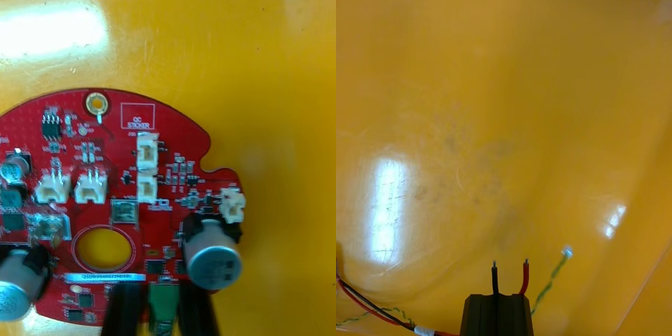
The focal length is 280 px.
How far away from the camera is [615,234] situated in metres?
0.18

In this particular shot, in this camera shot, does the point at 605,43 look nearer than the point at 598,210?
Yes

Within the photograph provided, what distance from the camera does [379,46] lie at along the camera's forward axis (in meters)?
0.14

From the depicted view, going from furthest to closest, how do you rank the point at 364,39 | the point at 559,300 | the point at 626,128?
the point at 559,300
the point at 626,128
the point at 364,39

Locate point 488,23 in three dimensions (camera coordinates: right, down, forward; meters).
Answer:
(-0.007, -0.072, 0.136)

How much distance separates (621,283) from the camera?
19.8 centimetres

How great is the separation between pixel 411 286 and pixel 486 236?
6.7 centimetres

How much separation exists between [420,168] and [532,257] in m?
0.09

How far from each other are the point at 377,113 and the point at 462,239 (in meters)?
0.09

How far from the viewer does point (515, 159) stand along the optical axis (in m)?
0.16

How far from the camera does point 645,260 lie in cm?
19.1

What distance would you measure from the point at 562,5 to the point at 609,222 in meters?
0.13

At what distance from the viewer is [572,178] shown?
0.548 feet

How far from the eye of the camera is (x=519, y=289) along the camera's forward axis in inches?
7.70

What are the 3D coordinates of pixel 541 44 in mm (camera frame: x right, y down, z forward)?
(19, -63, 141)

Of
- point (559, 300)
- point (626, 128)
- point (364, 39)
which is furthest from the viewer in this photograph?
point (559, 300)

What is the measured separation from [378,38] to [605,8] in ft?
0.37

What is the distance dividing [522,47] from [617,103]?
6.0 centimetres

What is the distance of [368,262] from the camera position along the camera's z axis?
0.598 feet

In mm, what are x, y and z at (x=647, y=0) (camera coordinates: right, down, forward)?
(70, -82, 136)

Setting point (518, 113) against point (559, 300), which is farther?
point (559, 300)

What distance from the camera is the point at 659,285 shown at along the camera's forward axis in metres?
0.19

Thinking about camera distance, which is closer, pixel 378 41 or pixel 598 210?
pixel 378 41
